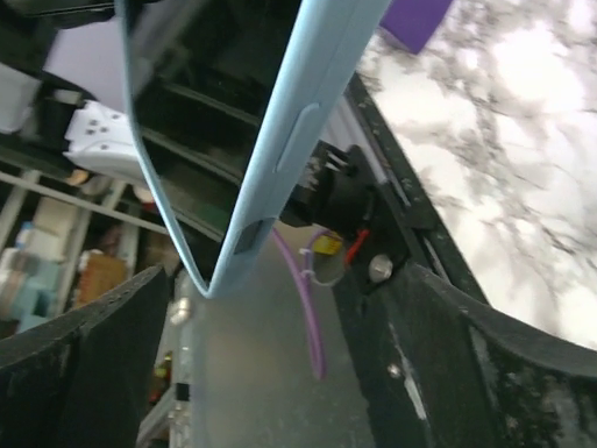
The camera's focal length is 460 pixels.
Q1. Between point (453, 79) and point (297, 425), how far is it? (Unit: mm) Tell me briefly.
A1. The distance of point (297, 425) from point (453, 79) is about 402mm.

Q2. 1000mm — is point (218, 431) closer than that to the camera? (yes/no)
A2. Yes.

Q3. i need the depth for point (582, 212)
(Unit: mm) Tell me briefly.
A3. Point (582, 212) is at a depth of 309mm.

Q4. I want the one farther from the camera, point (2, 219) or point (297, 425). Tell me briefly.
A4. Of the two, point (2, 219) and point (297, 425), the farther is point (2, 219).

Q5. From the camera, how far is point (192, 184)? (Unit: mm) Tell me briefly.
A5. In this image, the depth of point (192, 184) is roughly 123mm.

Q6. depth from camera for point (453, 79)
(Unit: mm) Tell me briefly.
A6. The range from the camera to point (453, 79) is 464mm.

Q7. Not the pixel distance, the real one: how far is point (407, 32) from point (192, 184)? (Unit: mm) Tell me briefly.
A7. The straight-line distance between point (407, 32) and point (192, 184) is 464mm.

Q8. Camera-to-point (407, 32) range? (Unit: mm) Tell me briefly.
A8. From where the picture was taken, point (407, 32) is about 510mm away.

